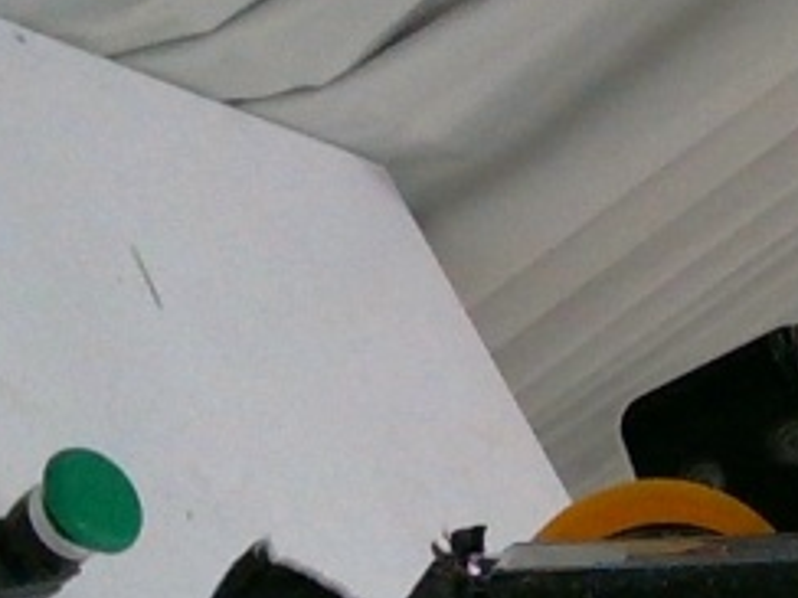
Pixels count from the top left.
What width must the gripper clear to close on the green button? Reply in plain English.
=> I'd say 3.7 centimeters.
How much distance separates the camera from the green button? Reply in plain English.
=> Estimated at 41.3 centimeters.
